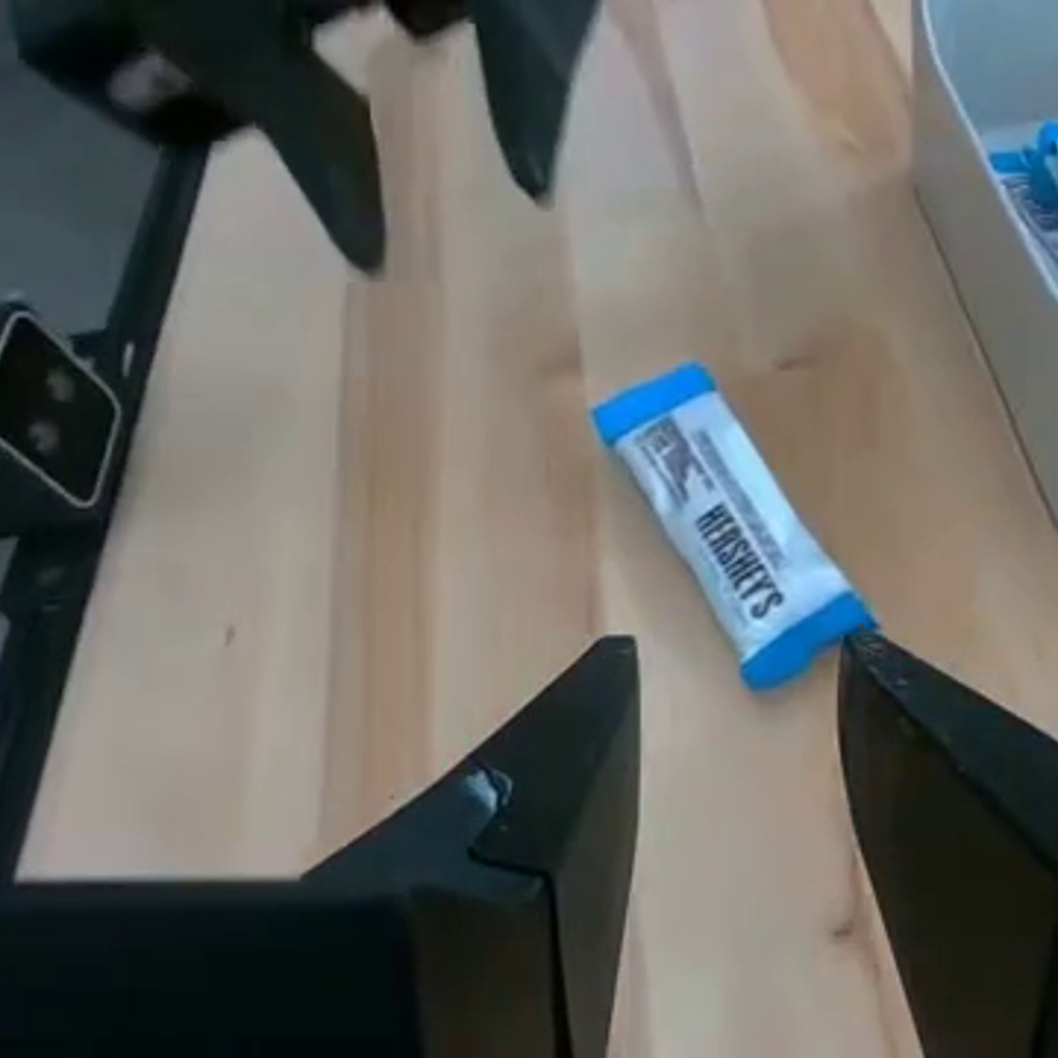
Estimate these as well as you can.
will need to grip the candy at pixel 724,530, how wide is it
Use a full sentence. A gripper closing on the candy at pixel 724,530 needs an opening of about 2.9 centimetres.
